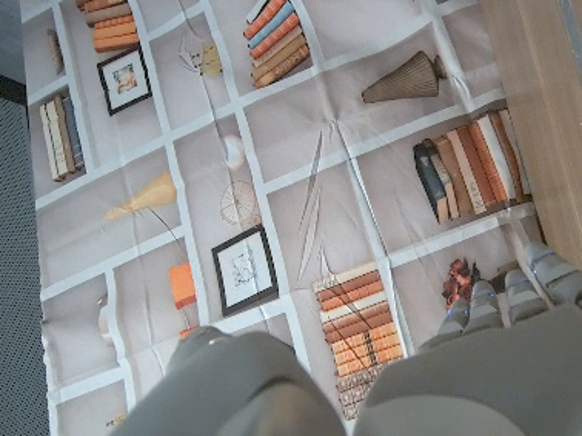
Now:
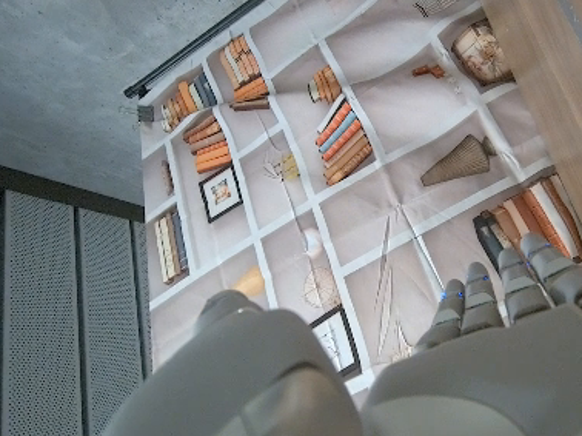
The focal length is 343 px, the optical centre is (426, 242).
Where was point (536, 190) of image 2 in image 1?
[483, 123]
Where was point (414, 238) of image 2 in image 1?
[348, 159]
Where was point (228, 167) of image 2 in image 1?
[135, 49]
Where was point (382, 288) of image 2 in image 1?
[308, 211]
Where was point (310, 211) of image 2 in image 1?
[232, 116]
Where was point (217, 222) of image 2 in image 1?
[121, 115]
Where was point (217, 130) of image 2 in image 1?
[122, 0]
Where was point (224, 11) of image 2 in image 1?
out of view
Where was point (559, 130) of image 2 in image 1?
[512, 54]
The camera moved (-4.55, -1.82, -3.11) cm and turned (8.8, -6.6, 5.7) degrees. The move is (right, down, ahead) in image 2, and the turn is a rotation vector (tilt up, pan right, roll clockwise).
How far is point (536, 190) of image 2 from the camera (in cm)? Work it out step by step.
Match in image 1: (483, 123)
Lens distortion: small, but non-square pixels can throw off triangulation
Depth ≈ 55.7 cm
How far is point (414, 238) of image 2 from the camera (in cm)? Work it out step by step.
Match in image 1: (348, 159)
Lens distortion: small, but non-square pixels can throw off triangulation
Depth ≈ 58.9 cm
